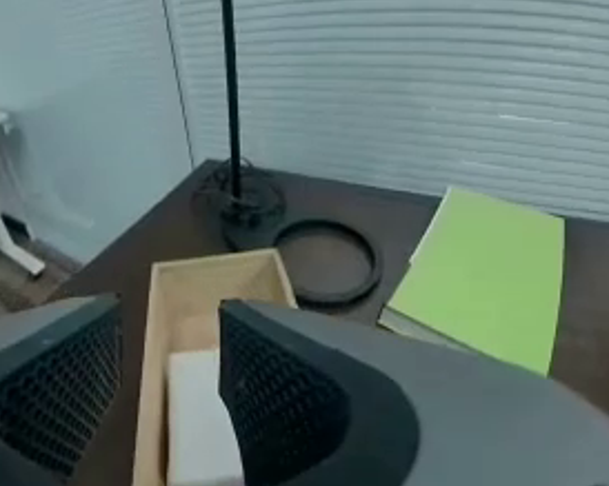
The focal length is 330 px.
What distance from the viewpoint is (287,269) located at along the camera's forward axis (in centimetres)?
40.2

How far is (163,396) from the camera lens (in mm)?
246

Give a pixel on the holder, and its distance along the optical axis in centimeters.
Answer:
(178, 309), 32.3 centimeters

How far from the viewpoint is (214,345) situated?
0.32 m

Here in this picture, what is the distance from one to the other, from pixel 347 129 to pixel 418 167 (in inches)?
5.46

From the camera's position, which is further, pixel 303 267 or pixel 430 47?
pixel 430 47

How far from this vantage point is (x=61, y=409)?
0.07 m

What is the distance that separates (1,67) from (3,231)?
0.82 m

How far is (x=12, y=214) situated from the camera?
1.27 m

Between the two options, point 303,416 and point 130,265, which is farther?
point 130,265

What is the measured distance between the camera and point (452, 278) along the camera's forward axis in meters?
0.36

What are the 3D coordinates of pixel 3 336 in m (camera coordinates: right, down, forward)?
(-0.063, 0.027, 0.057)

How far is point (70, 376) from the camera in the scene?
7.3 cm

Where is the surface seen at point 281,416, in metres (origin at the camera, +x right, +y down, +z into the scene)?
(-0.004, 0.047, 0.095)

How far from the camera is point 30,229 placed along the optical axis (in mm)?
1320

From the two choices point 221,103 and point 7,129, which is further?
point 7,129

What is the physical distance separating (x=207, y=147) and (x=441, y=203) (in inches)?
18.67

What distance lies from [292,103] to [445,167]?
287 millimetres

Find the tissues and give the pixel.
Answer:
(203,427)
